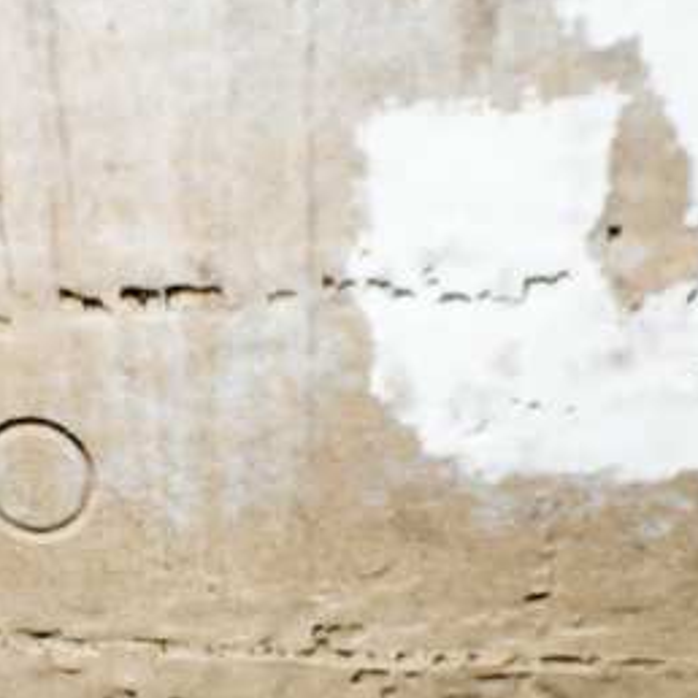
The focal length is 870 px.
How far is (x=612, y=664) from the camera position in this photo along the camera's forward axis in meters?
0.83

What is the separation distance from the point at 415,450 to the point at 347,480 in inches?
2.5

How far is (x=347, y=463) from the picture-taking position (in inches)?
30.8

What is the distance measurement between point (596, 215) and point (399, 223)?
0.49ft

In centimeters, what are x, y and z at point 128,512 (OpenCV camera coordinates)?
(-21, 15, 78)

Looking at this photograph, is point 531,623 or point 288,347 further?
point 531,623

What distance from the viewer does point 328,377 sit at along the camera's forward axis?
77 cm

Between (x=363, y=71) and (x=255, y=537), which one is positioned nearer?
(x=363, y=71)

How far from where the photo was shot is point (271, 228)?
75 centimetres

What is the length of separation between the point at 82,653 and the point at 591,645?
48cm

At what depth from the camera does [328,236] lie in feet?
2.46

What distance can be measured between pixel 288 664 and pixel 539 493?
0.28m

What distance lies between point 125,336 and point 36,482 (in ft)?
0.54

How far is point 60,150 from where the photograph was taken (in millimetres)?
725

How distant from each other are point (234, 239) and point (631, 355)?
0.34 meters

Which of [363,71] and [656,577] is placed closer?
[363,71]

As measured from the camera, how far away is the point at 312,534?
0.79 m

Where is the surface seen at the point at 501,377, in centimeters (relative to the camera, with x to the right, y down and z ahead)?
(12, 3, 78)

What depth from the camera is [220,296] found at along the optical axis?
0.75 m

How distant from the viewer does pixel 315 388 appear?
769 mm

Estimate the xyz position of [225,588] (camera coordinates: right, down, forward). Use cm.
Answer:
(-12, 23, 80)
